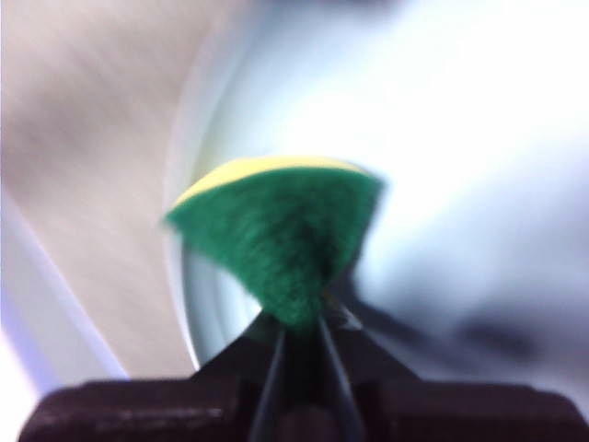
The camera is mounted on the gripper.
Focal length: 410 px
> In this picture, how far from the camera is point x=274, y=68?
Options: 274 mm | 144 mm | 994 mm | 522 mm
144 mm
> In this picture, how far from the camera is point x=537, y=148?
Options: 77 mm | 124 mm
124 mm
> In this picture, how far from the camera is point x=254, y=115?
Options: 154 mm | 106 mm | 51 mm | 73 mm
154 mm
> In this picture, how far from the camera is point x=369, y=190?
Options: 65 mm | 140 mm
140 mm
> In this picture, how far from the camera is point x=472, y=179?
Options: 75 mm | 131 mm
131 mm
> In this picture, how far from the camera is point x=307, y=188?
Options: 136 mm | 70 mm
136 mm
